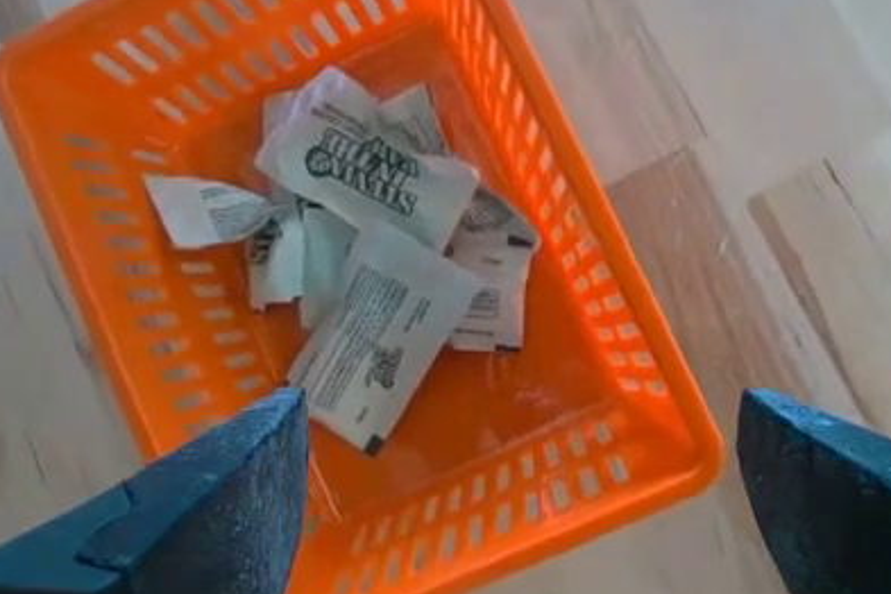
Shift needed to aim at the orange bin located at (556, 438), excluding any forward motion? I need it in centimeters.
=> Shift it 1.4 cm to the right and 5.3 cm down.
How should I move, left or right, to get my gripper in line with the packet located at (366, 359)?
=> The answer is left.
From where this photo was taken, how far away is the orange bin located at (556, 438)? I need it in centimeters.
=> The depth is 20.2 cm.
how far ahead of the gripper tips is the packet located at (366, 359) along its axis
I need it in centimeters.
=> It's 8.5 cm.
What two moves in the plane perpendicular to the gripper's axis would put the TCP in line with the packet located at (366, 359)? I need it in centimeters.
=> To center the packet located at (366, 359) on the tool axis, the gripper moves 3.8 cm to the left and 3.2 cm down.
